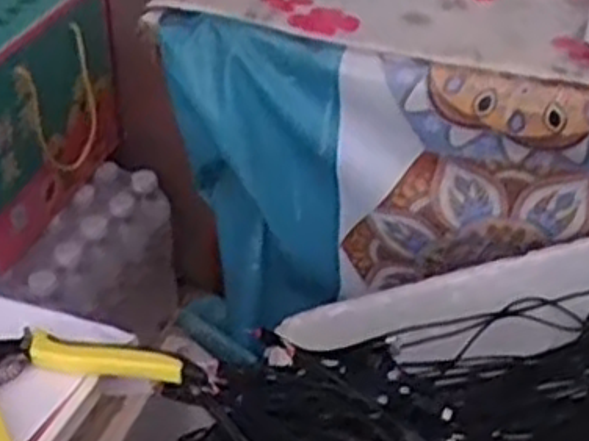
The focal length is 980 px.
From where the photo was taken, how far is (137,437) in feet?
3.123

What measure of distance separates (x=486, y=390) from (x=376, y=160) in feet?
0.840

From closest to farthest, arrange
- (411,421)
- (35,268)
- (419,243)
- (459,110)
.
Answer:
(411,421)
(459,110)
(419,243)
(35,268)

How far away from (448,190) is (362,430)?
30.6 cm

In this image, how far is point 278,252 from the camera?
0.930 meters

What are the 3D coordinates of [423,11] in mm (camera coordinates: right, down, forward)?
(117, -189, 891)

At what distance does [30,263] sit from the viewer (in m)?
1.079

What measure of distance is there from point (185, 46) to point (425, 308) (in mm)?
310

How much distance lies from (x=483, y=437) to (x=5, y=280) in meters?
0.579

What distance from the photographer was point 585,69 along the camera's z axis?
0.821 meters

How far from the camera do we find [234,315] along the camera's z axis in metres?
0.974

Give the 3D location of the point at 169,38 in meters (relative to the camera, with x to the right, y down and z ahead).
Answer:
(-0.110, -0.161, 0.862)

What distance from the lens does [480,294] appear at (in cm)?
83.3

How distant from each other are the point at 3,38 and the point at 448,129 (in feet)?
1.560

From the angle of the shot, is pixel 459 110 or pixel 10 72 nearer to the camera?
pixel 459 110

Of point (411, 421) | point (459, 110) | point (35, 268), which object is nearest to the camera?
point (411, 421)

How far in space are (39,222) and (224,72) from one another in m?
0.350

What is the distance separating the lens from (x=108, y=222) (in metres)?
1.186

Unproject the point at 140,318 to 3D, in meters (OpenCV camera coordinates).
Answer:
(-0.180, 0.114, 1.132)

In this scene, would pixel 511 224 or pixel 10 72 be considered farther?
pixel 10 72

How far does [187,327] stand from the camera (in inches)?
39.61

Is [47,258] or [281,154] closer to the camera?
[281,154]

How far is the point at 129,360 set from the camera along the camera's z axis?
52.4 cm
